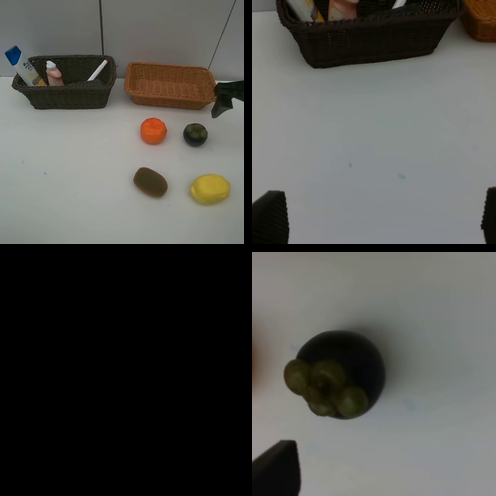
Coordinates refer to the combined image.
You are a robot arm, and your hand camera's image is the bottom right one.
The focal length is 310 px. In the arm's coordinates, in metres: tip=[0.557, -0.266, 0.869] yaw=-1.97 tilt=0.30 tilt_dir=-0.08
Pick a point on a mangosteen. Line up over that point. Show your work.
Mangosteen: pixel (343, 371)
Going straight down, the gripper lands at: (411, 391)
Offset right in the image ≈ -0.042 m
Offset up in the image ≈ 0.022 m
Image right, in the arm's axes = (cos(yaw), sin(yaw)) = (cos(-1.97), sin(-1.97)) = (-0.389, -0.921)
Image up, in the arm's axes = (-sin(yaw), cos(yaw)) = (0.921, -0.389)
Move = offset right × image right + offset up × image up = -0.042 × (-0.389, -0.921) + 0.022 × (0.921, -0.389) = (0.037, 0.030) m
Target = tip + move = (0.557, -0.266) + (0.037, 0.030) = (0.594, -0.236) m
Length of the move = √(0.037² + 0.030²) = 0.048 m
Lined up to begin with (within 0.02 m)? 0.048 ≥ 0.02, so no
